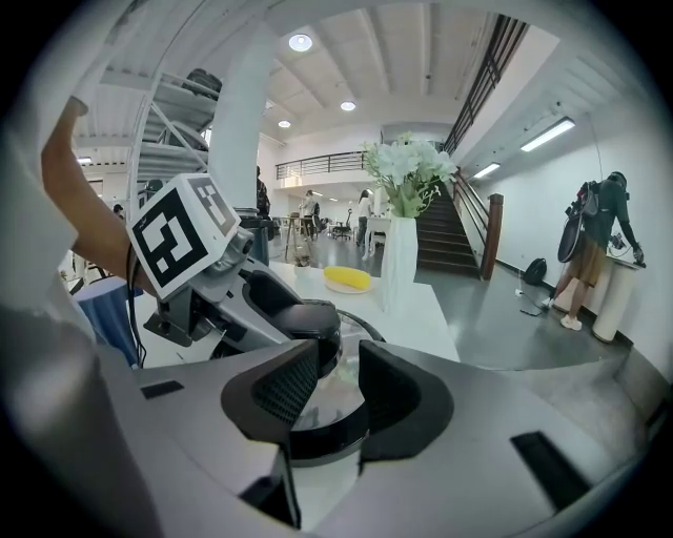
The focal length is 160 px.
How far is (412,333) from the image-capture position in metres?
0.275

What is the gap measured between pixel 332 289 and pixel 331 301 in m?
0.063

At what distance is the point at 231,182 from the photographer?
0.778 meters

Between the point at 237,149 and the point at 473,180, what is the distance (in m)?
5.725

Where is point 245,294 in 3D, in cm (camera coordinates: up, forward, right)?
(-3.0, 13.4, -8.7)

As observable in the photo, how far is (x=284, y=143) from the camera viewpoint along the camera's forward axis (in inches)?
251.23

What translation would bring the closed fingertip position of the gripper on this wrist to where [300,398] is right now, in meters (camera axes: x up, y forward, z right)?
(-0.029, -0.030, -0.017)

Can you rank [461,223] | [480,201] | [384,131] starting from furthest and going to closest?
[384,131]
[461,223]
[480,201]

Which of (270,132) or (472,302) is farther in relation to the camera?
(270,132)

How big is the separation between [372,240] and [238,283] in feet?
9.390

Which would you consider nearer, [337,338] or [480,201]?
[337,338]

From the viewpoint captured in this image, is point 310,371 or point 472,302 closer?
point 310,371

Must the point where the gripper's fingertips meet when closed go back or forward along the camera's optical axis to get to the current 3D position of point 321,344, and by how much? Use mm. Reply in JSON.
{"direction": "forward", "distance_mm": 44}

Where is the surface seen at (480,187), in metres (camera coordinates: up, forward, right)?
(2.350, 3.750, 4.423)

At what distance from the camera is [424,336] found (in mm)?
263

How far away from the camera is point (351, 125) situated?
5.428 meters

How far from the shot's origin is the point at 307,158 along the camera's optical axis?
629.5 cm

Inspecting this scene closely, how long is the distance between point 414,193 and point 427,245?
2734mm

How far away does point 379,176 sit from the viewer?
0.262 meters

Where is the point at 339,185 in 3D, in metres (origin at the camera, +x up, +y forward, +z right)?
(3.205, 6.256, -0.012)

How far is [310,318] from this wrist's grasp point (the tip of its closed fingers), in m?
0.066

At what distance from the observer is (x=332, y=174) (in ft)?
20.082

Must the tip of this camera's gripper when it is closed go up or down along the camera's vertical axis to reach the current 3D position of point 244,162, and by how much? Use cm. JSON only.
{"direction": "up", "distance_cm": 67.8}

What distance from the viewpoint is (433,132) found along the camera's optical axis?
4.660m

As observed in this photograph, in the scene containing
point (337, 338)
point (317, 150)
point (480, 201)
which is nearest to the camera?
point (337, 338)

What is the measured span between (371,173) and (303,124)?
27.736 feet

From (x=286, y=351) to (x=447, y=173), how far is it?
0.338 metres
